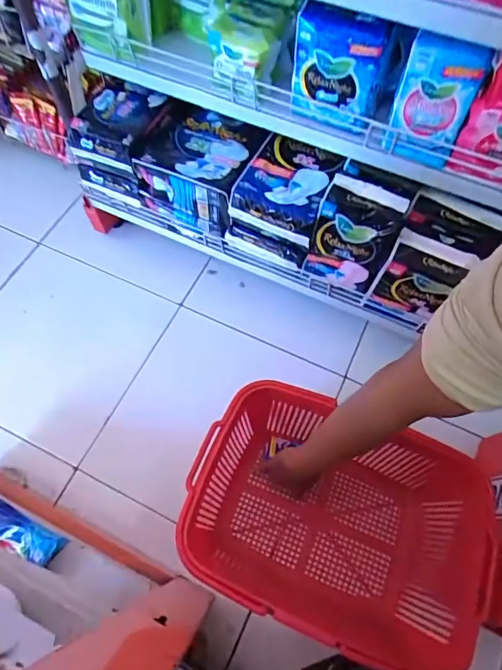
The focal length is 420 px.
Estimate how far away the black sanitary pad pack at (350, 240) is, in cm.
70.1
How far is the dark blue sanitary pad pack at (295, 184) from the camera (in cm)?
71.2
